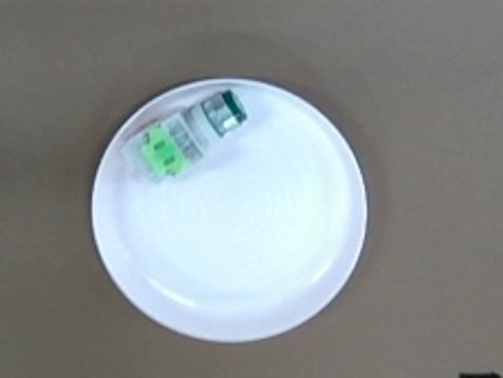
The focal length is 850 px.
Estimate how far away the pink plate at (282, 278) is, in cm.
57.4
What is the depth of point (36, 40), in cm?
56.7
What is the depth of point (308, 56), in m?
0.57
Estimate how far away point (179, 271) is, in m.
0.59
